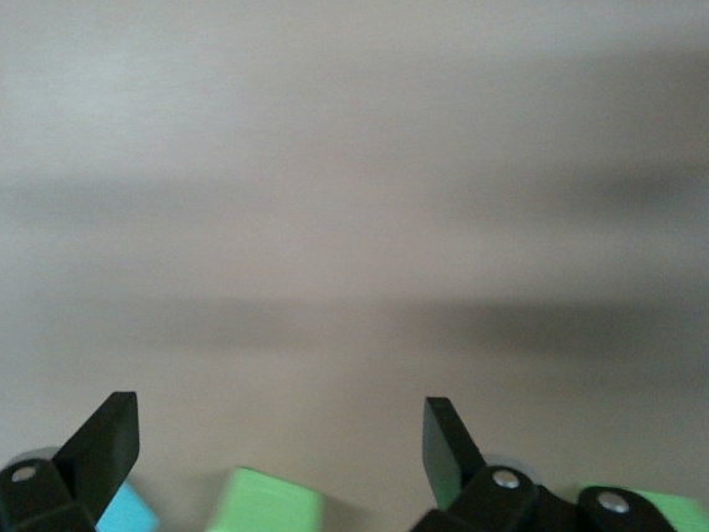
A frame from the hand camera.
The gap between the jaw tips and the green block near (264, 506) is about 18.4 centimeters.
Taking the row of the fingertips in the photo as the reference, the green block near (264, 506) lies below it.
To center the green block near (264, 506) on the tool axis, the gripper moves 2.0 centimeters left and 12.3 centimeters down.
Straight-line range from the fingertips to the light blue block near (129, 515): 25.5 centimeters.
